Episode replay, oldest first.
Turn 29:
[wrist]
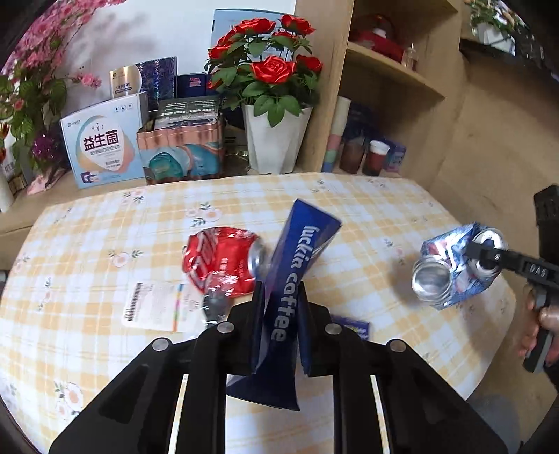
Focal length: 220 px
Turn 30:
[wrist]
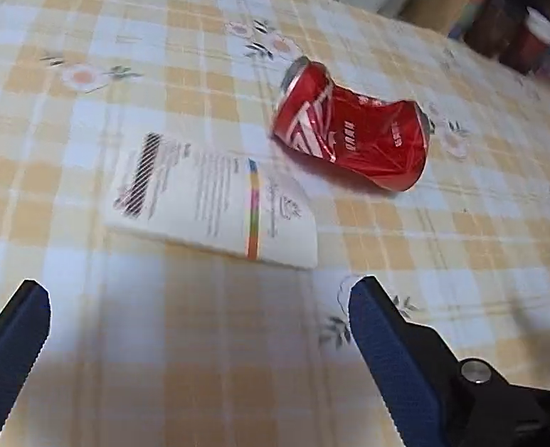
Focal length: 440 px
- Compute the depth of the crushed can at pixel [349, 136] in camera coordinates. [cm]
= 26.3
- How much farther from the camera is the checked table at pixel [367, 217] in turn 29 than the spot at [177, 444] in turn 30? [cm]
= 26.8
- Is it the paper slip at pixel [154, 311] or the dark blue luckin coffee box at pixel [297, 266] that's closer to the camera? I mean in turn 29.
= dark blue luckin coffee box
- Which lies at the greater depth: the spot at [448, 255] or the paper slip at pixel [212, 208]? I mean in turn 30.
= spot at [448, 255]
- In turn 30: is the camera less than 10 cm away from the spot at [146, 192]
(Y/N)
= N
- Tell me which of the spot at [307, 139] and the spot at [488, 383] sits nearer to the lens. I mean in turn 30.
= spot at [488, 383]
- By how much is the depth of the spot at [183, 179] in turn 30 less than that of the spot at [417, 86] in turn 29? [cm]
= 27.2
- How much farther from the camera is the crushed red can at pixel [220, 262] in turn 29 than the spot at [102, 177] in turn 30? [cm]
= 3.6
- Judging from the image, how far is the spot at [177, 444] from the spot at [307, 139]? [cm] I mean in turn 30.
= 17.3
